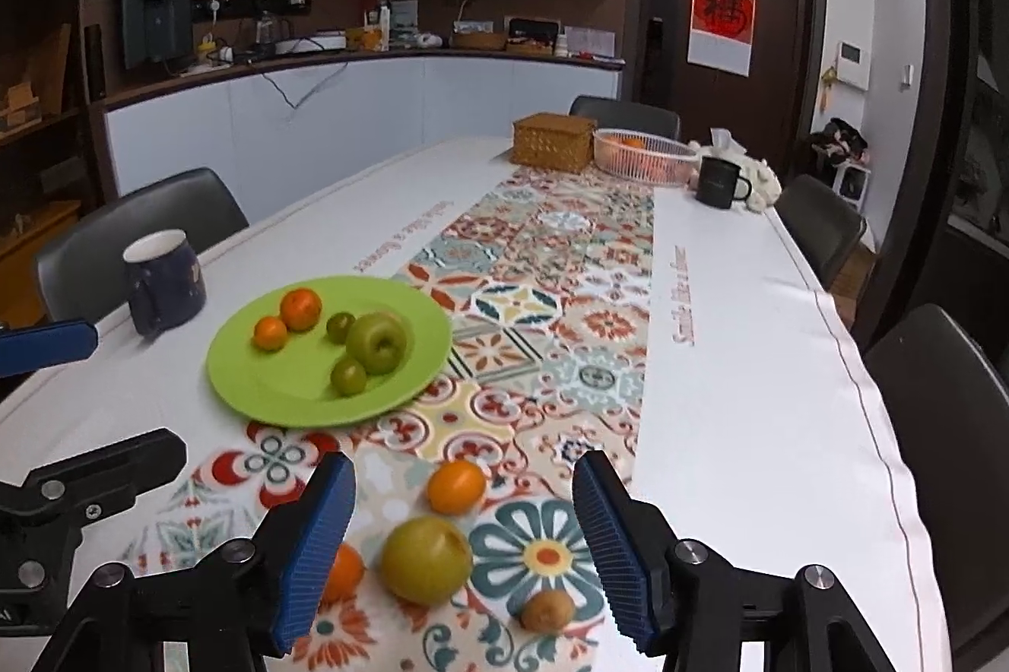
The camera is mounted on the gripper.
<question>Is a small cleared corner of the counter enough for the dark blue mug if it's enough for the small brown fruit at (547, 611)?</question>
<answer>no</answer>
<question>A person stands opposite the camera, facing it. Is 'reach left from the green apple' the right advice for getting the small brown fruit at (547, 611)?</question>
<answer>yes</answer>
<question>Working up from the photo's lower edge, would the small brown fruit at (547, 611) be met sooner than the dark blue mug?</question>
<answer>yes</answer>
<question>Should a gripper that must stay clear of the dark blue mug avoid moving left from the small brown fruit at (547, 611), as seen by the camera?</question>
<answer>yes</answer>
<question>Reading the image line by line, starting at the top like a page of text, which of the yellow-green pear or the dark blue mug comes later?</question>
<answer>the yellow-green pear</answer>
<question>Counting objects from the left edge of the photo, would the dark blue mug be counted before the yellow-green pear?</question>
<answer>yes</answer>
